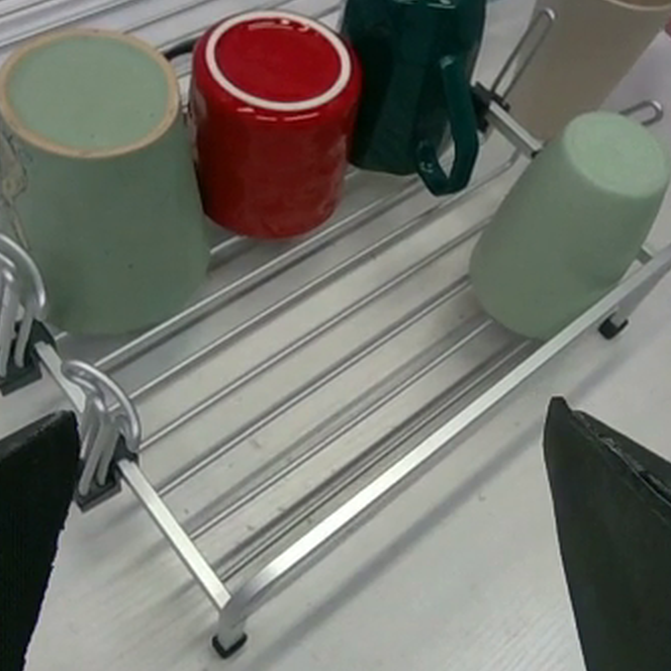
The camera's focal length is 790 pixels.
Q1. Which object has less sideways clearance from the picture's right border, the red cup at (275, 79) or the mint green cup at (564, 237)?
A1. the mint green cup

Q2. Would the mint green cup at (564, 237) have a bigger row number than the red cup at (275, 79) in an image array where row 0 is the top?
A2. yes

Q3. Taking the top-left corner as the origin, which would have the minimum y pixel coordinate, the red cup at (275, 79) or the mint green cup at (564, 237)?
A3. the red cup

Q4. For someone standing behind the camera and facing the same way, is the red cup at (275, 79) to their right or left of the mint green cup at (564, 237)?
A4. left

